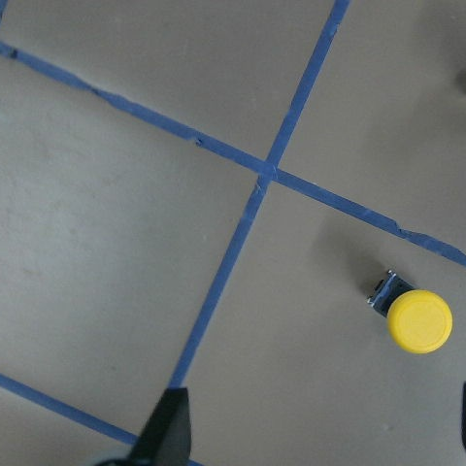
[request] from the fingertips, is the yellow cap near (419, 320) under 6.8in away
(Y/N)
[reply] Y
